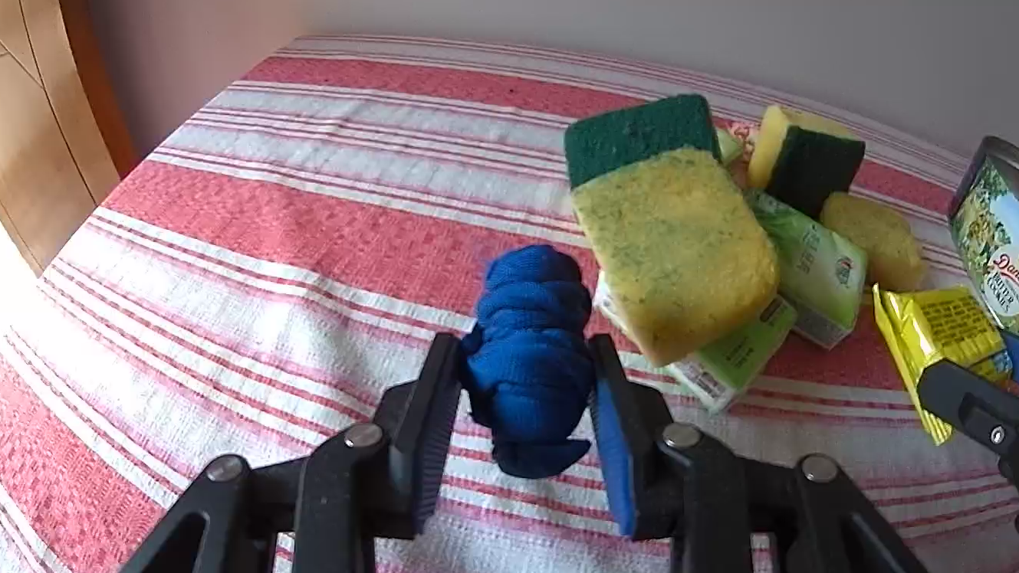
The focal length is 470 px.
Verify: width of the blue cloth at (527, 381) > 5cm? No.
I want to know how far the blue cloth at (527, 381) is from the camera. 9.4cm.
